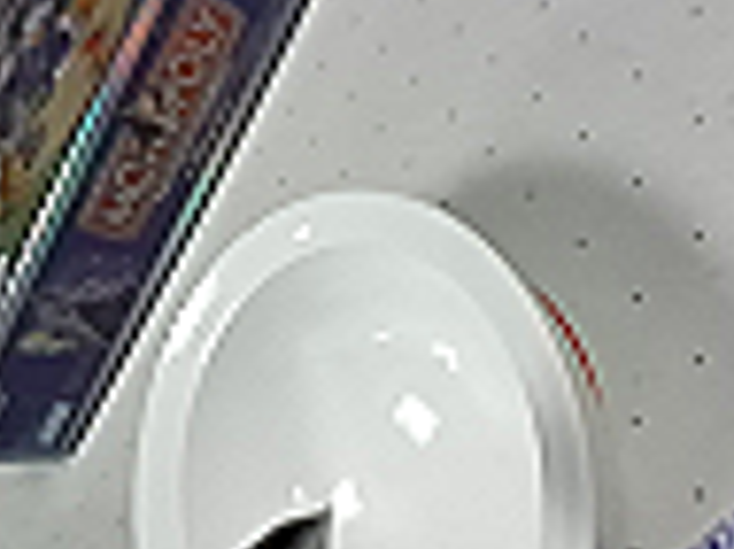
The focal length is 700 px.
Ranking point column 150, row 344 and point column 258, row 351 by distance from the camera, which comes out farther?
point column 150, row 344

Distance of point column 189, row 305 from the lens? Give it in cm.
22.7 centimetres

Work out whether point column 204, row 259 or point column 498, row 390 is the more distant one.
point column 204, row 259

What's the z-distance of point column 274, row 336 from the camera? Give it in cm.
22.8 centimetres

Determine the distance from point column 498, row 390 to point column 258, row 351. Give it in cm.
7.7 centimetres

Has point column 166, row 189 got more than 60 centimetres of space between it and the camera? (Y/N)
N

